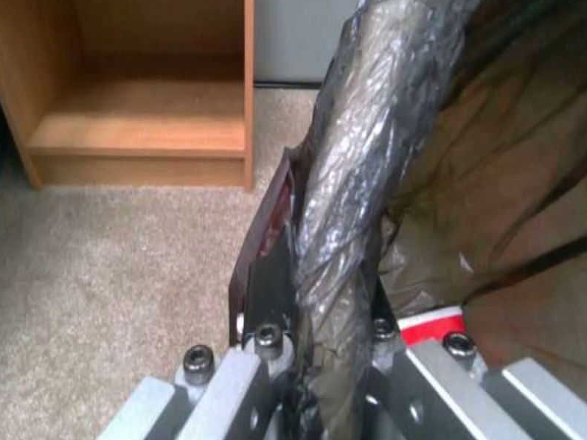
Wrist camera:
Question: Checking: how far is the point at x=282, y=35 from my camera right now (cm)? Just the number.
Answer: 85.7

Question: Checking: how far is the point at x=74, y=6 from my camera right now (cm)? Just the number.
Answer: 76.1

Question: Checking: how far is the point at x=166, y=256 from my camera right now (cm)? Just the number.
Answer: 57.2

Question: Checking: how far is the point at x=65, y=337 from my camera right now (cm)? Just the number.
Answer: 47.1

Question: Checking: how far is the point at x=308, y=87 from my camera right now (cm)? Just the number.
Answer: 93.6

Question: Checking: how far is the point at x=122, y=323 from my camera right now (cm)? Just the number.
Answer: 49.5

